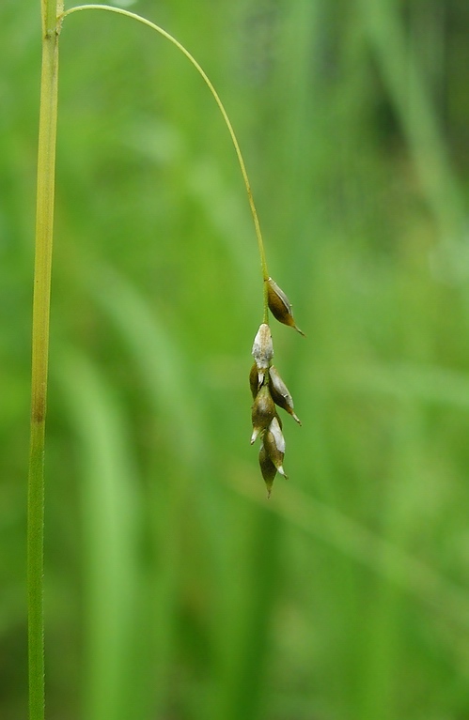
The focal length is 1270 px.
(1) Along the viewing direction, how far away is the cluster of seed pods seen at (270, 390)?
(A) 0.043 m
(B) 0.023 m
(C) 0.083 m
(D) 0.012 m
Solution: (C)
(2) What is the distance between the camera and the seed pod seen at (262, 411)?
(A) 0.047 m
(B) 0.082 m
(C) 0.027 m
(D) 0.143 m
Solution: (B)
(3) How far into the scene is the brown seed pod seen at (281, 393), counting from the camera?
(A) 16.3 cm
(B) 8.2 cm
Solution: (B)
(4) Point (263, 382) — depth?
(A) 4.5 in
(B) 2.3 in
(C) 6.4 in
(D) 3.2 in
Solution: (D)
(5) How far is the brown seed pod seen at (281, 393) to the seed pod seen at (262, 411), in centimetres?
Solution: 0.2 cm
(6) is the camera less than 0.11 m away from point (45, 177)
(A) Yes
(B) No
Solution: (A)
